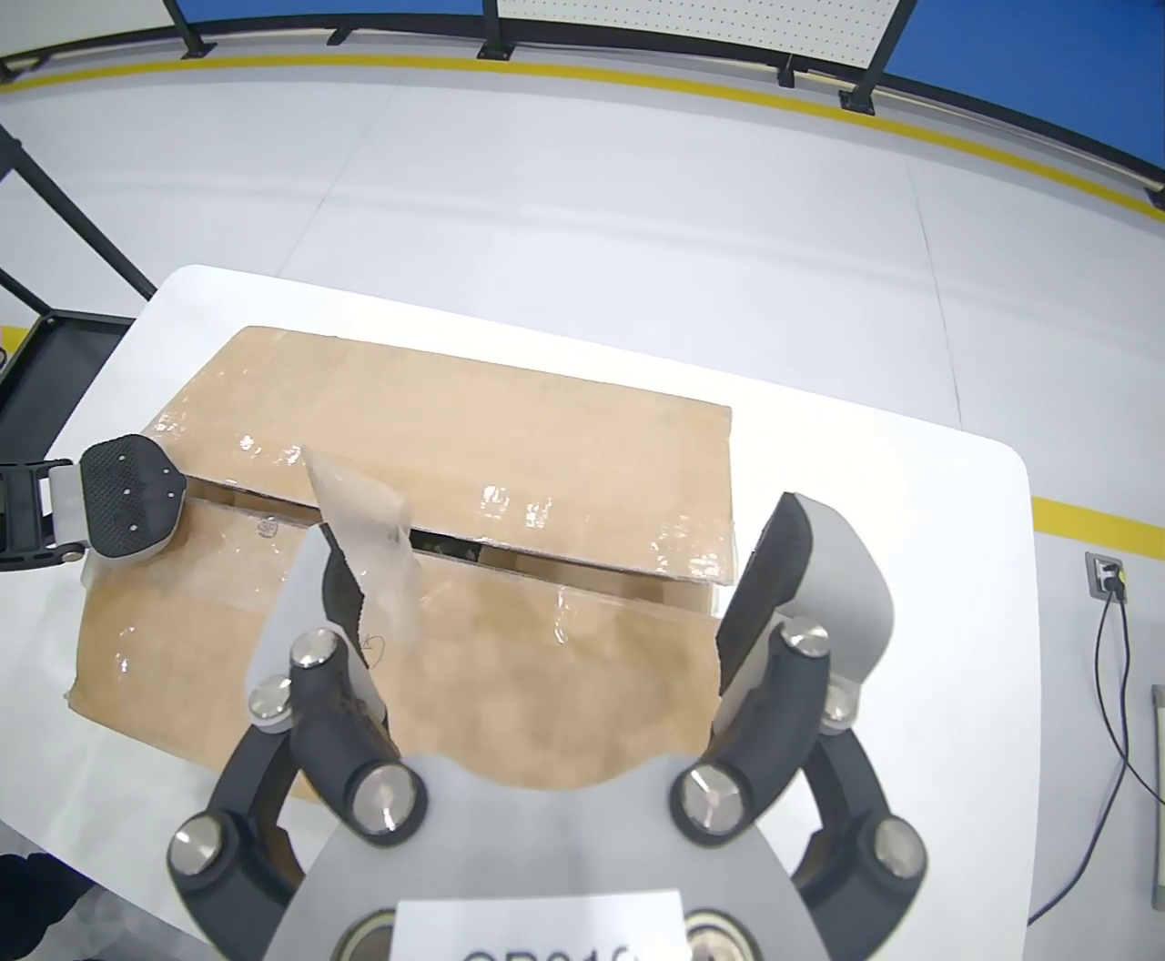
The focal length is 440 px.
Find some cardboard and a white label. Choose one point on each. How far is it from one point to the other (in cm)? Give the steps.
Cardboard: at (564, 469), depth ≈ 24.1 cm
White label: at (601, 925), depth ≈ 5.1 cm
Gap in the image plane ≈ 5.7 cm
Depth gap = 24.1 − 5.1 = 19.0 cm
Total distance = √(gap in the image plane² + depth gap²) = √(5.7² + 19.0²) = 19.8 cm
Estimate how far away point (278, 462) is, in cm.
23.2
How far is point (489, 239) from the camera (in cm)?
131.9
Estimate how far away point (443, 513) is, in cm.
22.4
